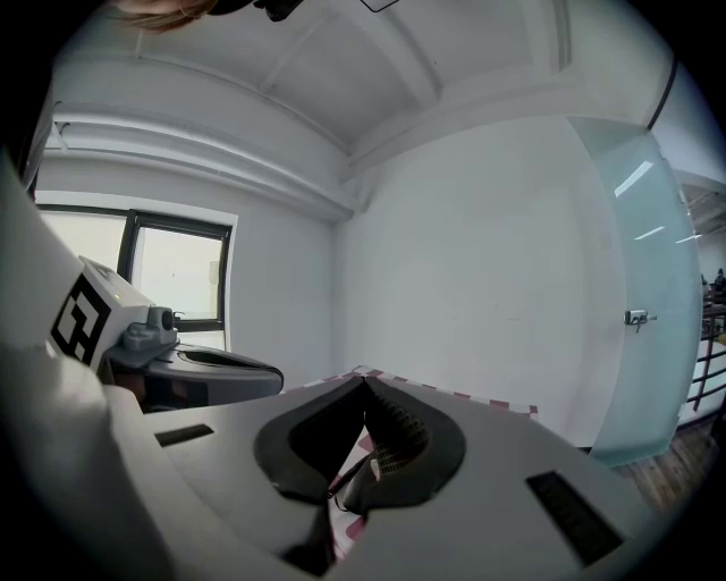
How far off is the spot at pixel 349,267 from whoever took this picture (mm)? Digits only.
1724

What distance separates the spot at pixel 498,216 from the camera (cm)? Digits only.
89.6

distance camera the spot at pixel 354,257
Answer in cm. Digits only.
169.1

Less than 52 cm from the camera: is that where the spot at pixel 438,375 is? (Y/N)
N

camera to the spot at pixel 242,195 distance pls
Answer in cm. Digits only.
115.5

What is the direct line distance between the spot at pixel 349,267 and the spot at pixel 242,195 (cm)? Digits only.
118.9

